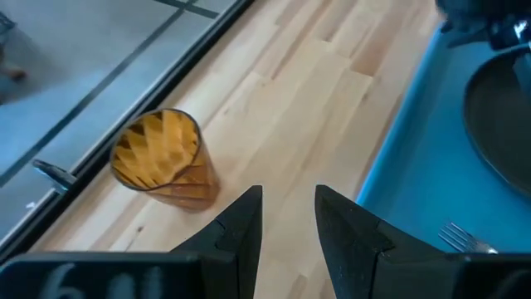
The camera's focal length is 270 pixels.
Prompt: After rotating the image 360 degrees, does the cup at <161, 162> appear to the left of the fork at <454, 235>?
Response: yes

Prompt: Which gripper side, right or left, should face away from the cup at <161, 162> for a sideways push, as the camera sees it?
Response: right

Prompt: Compared with the fork at <454, 235>, does the cup at <161, 162> have more room between it and the photo's top edge?
Response: no

Prompt: Ignoring the half of the frame that the part of the tray at <432, 186> is missing from, which half remains to look at, right or left?
Response: right

